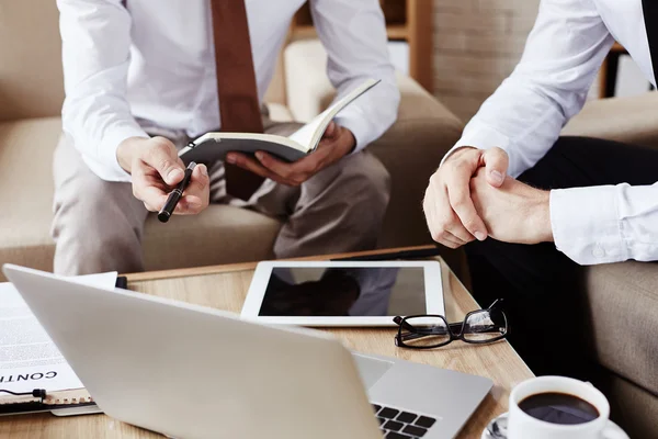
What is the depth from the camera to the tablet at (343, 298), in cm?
104.9
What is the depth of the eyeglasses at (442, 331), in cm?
93.2
